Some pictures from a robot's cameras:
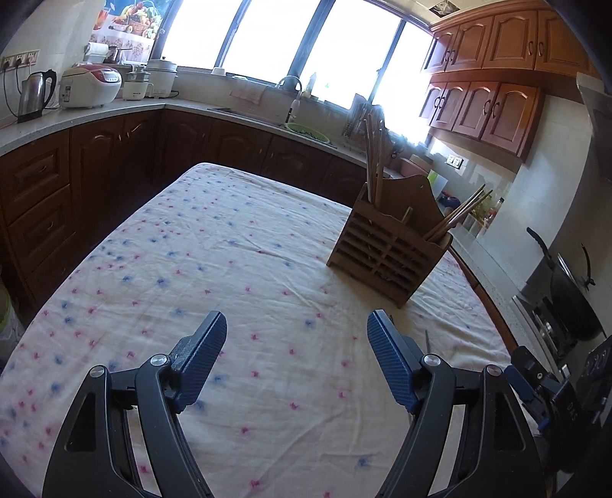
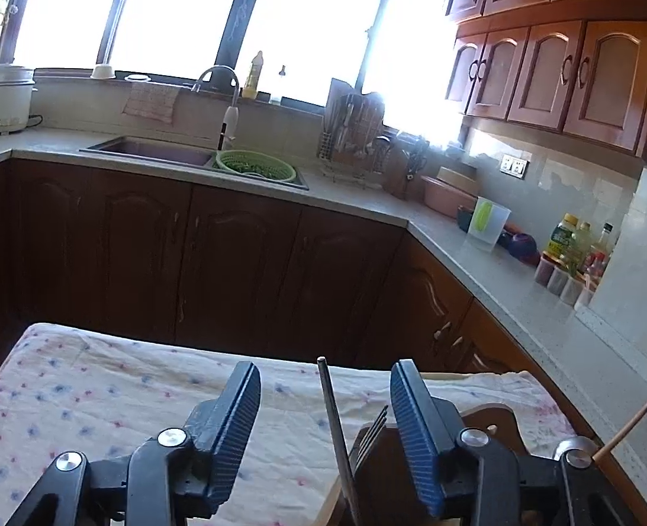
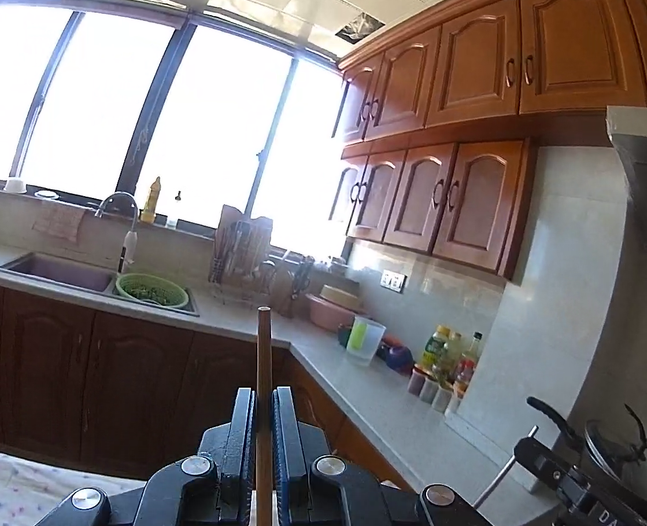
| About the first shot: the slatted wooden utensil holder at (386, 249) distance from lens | 31cm. |
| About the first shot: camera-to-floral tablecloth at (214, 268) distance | 27cm. |
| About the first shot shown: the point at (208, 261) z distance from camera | 27cm. |
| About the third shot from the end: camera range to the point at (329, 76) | 152cm. |
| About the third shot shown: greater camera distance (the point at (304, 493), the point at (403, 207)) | The point at (403, 207). |
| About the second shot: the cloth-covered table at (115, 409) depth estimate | 30cm. |
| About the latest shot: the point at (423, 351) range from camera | 142cm. |
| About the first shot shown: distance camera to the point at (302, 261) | 35cm. |
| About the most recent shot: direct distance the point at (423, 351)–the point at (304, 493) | 145cm. |
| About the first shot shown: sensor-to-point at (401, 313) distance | 33cm. |
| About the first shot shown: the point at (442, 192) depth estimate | 139cm. |
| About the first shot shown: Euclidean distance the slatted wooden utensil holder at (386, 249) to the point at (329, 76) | 188cm. |
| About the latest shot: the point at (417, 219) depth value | 128cm. |
